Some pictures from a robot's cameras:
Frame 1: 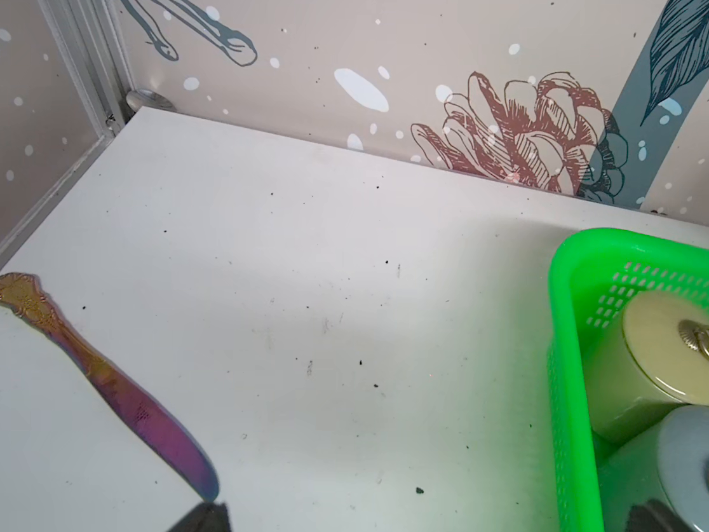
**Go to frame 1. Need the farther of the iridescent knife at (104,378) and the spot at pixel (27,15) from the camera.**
It's the spot at pixel (27,15).

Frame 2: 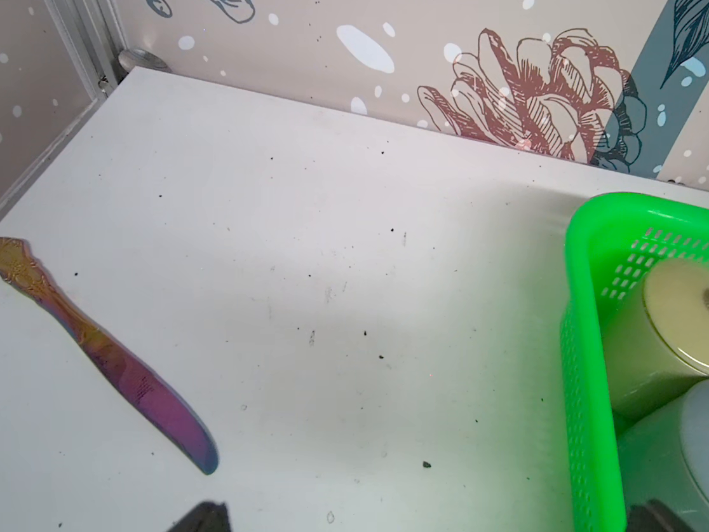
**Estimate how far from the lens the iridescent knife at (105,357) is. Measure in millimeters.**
The iridescent knife at (105,357) sits about 304 mm away.

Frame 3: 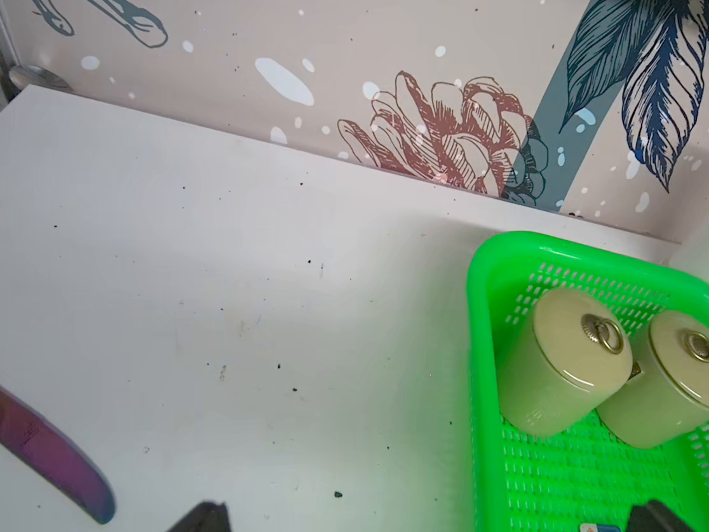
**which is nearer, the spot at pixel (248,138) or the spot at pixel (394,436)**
Pretty sure it's the spot at pixel (394,436).

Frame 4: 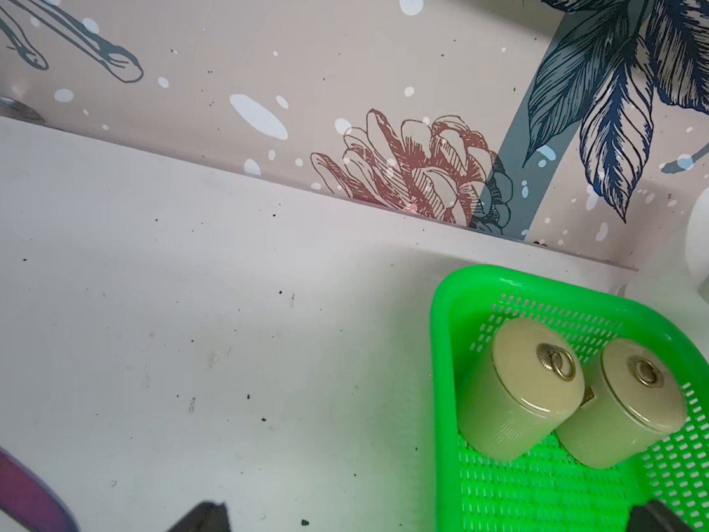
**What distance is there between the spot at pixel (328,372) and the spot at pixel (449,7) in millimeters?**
About 345 mm, straight-line.

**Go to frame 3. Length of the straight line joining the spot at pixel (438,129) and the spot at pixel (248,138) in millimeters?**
Just about 218 mm.

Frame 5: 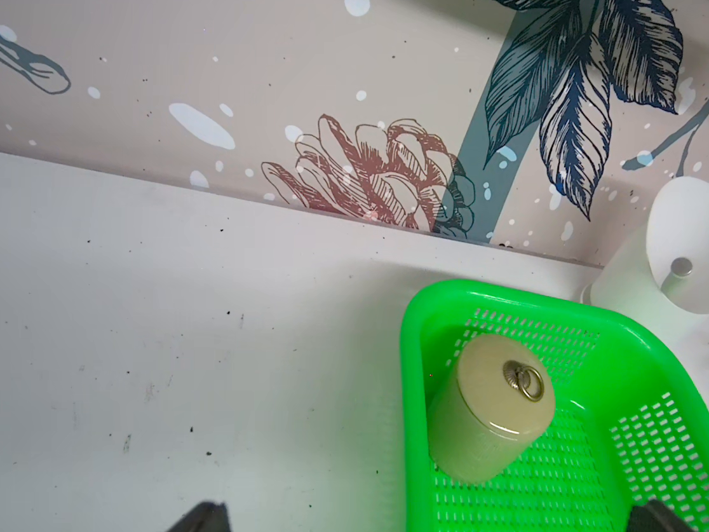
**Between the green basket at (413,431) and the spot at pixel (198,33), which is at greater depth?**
The spot at pixel (198,33) is the more distant one.

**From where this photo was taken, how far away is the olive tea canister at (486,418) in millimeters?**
264 mm, roughly.

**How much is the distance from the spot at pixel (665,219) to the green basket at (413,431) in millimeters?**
roughly 357 mm

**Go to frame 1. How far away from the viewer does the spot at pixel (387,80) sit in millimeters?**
Looks like 468 mm.

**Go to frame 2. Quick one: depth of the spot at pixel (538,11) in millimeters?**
Maybe 393 mm.

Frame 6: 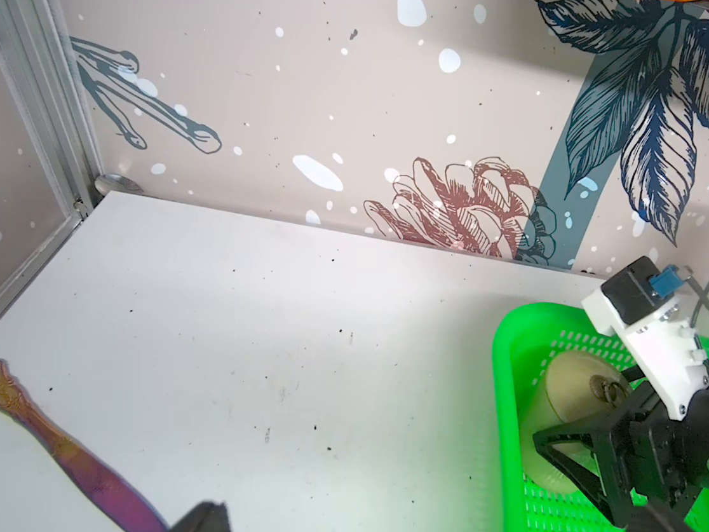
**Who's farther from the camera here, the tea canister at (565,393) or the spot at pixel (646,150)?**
I think the spot at pixel (646,150).

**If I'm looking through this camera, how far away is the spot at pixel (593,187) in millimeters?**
504 mm or so.

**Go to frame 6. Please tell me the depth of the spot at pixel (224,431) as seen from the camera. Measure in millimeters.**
About 363 mm.

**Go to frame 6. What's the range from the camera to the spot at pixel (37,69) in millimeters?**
It's about 486 mm away.

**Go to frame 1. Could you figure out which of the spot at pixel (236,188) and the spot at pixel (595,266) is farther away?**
The spot at pixel (236,188), by depth.

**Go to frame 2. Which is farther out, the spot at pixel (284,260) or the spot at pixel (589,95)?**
I think the spot at pixel (589,95).

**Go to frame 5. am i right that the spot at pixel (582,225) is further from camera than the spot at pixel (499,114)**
yes

